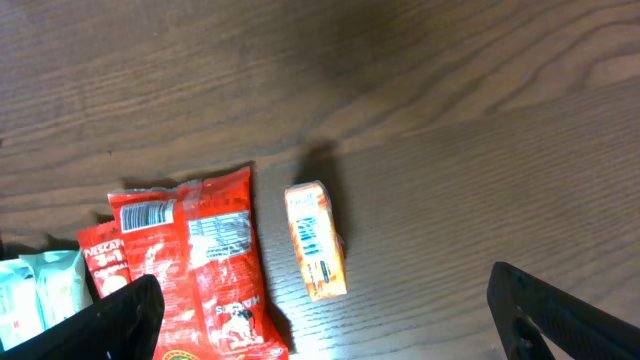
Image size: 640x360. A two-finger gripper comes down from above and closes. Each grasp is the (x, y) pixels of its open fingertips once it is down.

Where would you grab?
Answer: [[282, 241], [350, 227]]

